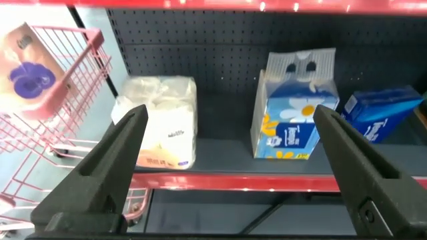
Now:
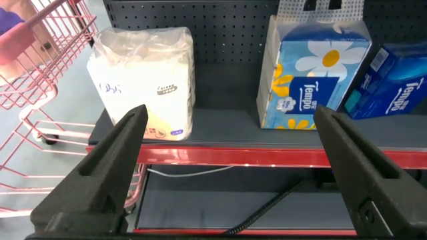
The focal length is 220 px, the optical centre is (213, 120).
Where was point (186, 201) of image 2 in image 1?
[188, 213]
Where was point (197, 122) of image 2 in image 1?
[200, 152]
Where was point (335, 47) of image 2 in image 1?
[310, 103]
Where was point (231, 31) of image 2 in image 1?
[228, 68]
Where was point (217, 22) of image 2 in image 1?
[216, 61]
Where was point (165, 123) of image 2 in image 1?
[174, 157]
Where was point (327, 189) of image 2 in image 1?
[316, 201]
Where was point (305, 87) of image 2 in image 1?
[289, 129]
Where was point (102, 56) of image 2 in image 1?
[122, 104]
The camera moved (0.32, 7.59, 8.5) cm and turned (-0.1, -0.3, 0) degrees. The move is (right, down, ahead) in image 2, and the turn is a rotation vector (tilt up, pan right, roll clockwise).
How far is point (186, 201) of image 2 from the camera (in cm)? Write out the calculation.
Match in image 1: (188, 213)
Lens distortion: small
Without the rotation = (188, 213) rotated by (0.1, 0.3, 0) degrees = (189, 212)
Parallax in y = 212 - 201 = 11 px
Pixels from centre = 212 - 120 = 92 px
Depth = (focal length × move down - pixels from centre × move ahead) / parallax = (220 × 7.59 - 92 × 8.5) / 11 = (1669.8 - 782) / 11 = 887.8 / 11 = 80.7 cm
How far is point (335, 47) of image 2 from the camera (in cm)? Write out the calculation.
Match in image 1: (310, 103)
Lens distortion: small
Without the rotation = (310, 103) rotated by (0.1, 0.3, 0) degrees = (311, 103)
Parallax in y = 103 - 47 = 56 px
Pixels from centre = 103 - 120 = -17 px
Depth = (focal length × move down - pixels from centre × move ahead) / parallax = (220 × 7.59 - (-17) × 8.5) / 56 = (1669.8 - (-144.5)) / 56 = 1814.3 / 56 = 32.4 cm
